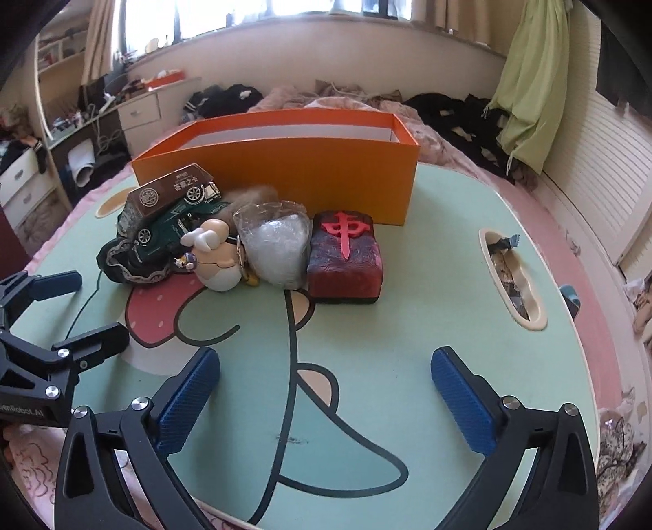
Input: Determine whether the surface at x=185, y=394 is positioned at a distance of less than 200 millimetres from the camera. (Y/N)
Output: Y
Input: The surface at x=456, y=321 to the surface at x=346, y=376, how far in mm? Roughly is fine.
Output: 71 millimetres
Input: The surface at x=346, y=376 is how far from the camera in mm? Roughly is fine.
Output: 109 millimetres
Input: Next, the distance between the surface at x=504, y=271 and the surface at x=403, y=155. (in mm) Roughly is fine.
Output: 118 millimetres
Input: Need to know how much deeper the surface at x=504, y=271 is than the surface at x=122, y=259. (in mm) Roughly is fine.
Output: 29 millimetres
